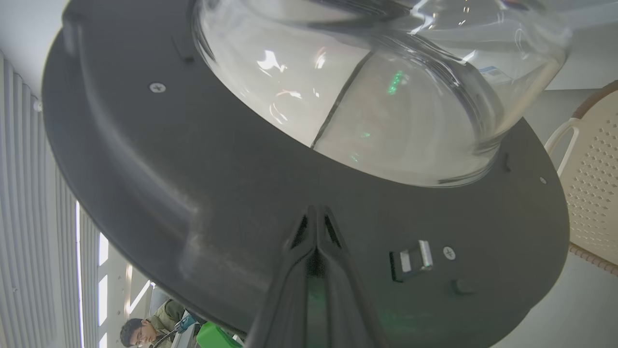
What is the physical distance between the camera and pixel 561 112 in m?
0.473

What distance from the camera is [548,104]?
505 millimetres

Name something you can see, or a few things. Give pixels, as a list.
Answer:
- person (145, 328)
- metal latch (410, 258)

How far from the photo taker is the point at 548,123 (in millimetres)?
494

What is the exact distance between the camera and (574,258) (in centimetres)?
39.4
